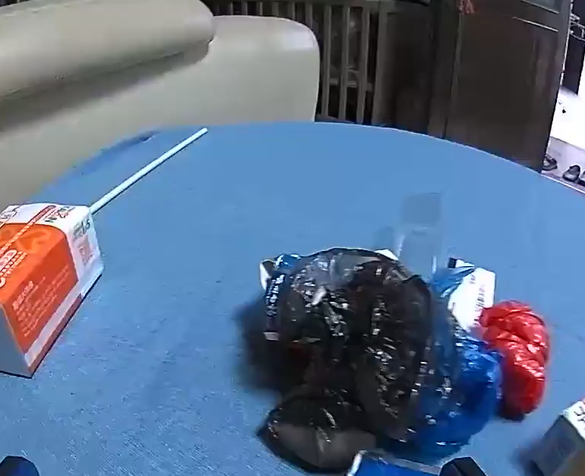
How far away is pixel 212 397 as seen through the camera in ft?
0.962

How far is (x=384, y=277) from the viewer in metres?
0.248

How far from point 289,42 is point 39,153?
629mm

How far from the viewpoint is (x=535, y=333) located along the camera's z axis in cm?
28.3

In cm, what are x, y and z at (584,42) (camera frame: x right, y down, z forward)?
(332.9, -235.7, 422.2)

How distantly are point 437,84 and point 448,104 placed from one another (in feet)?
0.383

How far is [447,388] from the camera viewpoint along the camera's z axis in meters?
0.220

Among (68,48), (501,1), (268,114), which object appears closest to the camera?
(68,48)

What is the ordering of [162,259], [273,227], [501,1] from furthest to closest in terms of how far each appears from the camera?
[501,1], [273,227], [162,259]

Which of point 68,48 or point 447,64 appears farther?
point 447,64

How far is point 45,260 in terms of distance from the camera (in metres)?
0.311

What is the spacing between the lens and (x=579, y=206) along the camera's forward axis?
63.2 cm

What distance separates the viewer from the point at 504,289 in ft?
1.385

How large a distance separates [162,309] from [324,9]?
2062 millimetres

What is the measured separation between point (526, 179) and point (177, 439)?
67.3cm

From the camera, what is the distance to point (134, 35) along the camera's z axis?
65.1cm

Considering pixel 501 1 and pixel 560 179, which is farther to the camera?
pixel 560 179

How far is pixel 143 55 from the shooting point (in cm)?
69.1

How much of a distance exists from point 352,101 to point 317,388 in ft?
6.971

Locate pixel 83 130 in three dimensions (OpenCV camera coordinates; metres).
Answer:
(-0.316, -0.179, 0.665)

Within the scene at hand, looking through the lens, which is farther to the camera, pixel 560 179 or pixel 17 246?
pixel 560 179

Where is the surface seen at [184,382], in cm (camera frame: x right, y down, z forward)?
(-7.4, 9.8, 30.2)

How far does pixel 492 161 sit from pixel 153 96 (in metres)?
0.585
